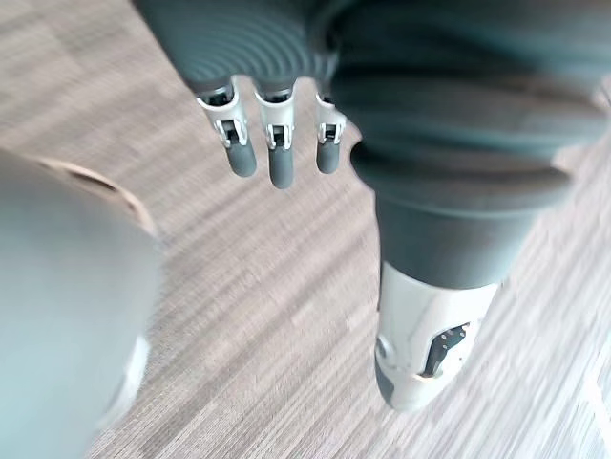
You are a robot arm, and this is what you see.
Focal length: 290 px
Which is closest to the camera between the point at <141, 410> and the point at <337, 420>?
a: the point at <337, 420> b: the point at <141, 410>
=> b
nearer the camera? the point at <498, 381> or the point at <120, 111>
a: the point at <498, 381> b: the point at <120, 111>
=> b
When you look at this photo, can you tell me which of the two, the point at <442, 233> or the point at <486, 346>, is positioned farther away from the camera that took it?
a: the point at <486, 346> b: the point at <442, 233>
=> a
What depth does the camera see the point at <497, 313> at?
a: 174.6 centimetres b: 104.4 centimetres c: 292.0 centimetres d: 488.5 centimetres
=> b
